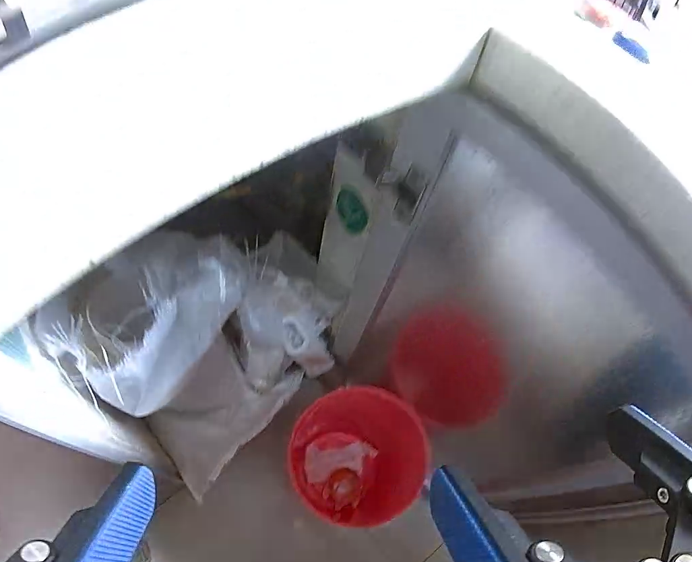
<question>What's the distance to the point at (x=528, y=69) from the camera position?</question>
<answer>8.1 inches</answer>
<question>What's the distance to the point at (x=40, y=253) from the camera position?</question>
<answer>4.4 inches</answer>
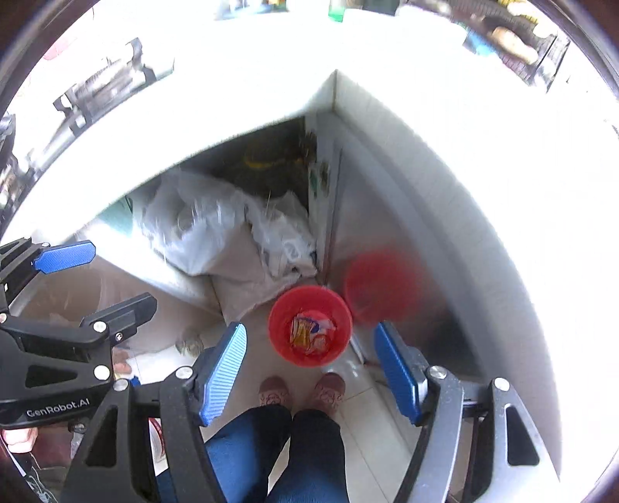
<question>What's the distance to the point at (x=412, y=258) from the camera position?</question>
<answer>8.4 inches</answer>
<question>What's the distance to the point at (x=159, y=339) from the camera position?</question>
<answer>27.2 inches</answer>
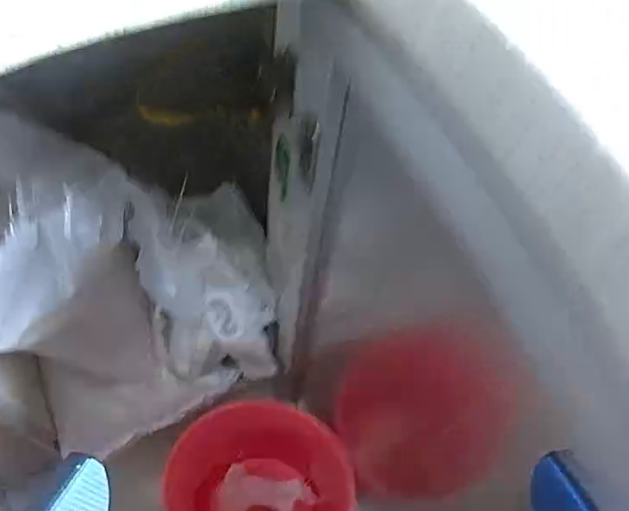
<question>What's the distance to the point at (x=553, y=352) from the camera position?</question>
<answer>5.7 inches</answer>
<question>What's the distance to the point at (x=342, y=78) from the camera position?</question>
<answer>9.4 inches</answer>
